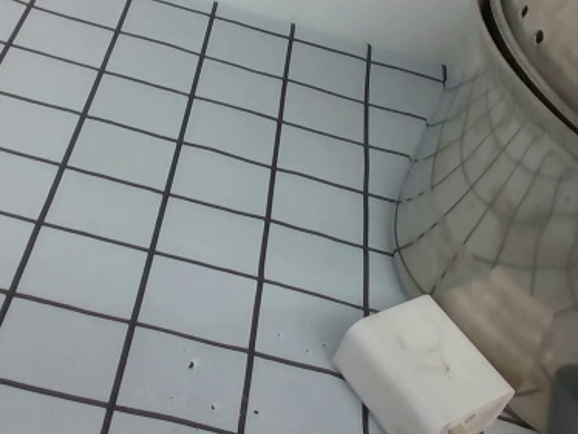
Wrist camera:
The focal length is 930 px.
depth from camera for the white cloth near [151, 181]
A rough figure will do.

No white cloth visible

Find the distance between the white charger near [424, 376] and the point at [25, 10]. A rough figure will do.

35 centimetres

